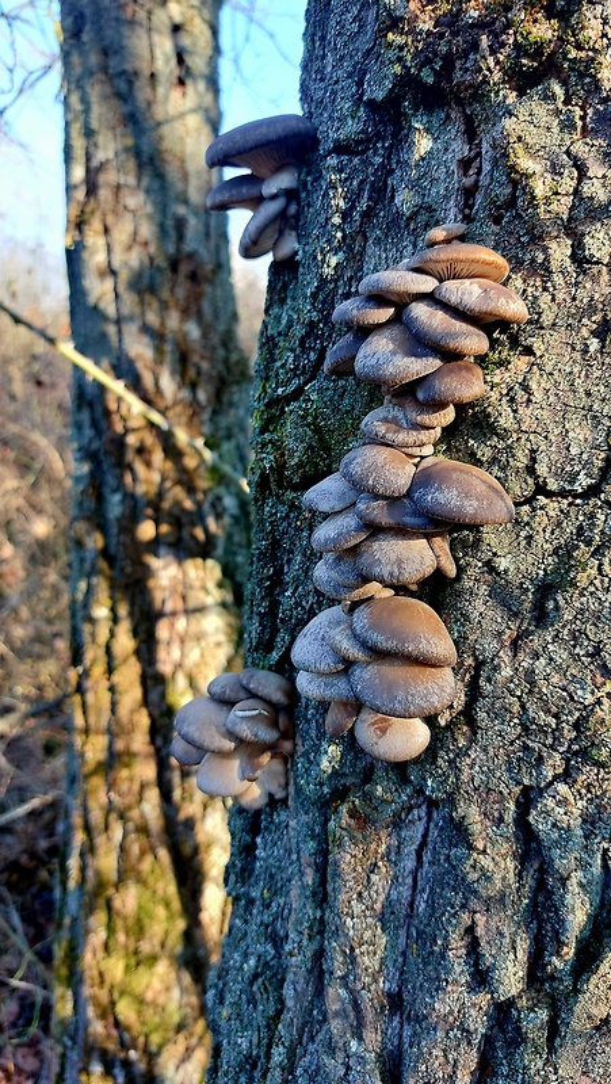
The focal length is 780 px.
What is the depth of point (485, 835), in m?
0.47
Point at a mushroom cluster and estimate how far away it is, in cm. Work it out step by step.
Position in the image: (401, 492)
Opposite edges: (365, 748), (442, 228)
Apparent size = √((442 − 365)² + (748 − 228)²) = 526 px
Actual size ≈ 31.0 cm
Depth = focal length × actual size ÷ apparent size = 780 × 31.0 ÷ 526 = 46.0 cm
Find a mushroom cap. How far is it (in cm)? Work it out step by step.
Position in the image: (264, 144)
Opposite edges: (206, 156), (314, 134)
Apparent size = √((314 − 206)² + (156 − 134)²) = 110 px
Actual size ≈ 8.5 cm
Depth = focal length × actual size ÷ apparent size = 780 × 8.5 ÷ 110 = 60.3 cm
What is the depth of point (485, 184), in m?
0.49
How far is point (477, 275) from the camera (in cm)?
46.4
